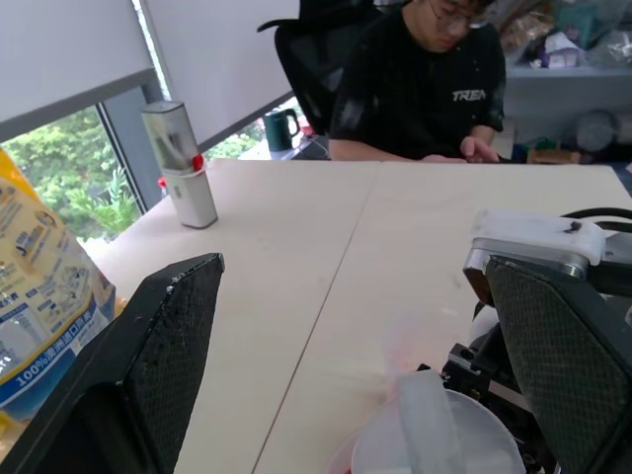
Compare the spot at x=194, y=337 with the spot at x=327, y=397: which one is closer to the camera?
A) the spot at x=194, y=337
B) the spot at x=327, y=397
A)
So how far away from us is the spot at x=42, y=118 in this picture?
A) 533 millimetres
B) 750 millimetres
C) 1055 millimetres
B)
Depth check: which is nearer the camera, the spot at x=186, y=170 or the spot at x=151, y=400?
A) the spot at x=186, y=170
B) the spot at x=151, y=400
B)
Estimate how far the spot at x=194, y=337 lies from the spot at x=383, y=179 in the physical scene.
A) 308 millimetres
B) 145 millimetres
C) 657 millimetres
C)
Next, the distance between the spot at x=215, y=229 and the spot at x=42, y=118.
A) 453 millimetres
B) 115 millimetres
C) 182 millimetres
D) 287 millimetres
A)
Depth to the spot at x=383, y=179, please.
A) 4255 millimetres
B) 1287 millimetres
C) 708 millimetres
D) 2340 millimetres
C)
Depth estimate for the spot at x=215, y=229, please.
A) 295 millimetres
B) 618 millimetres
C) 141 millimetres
B)
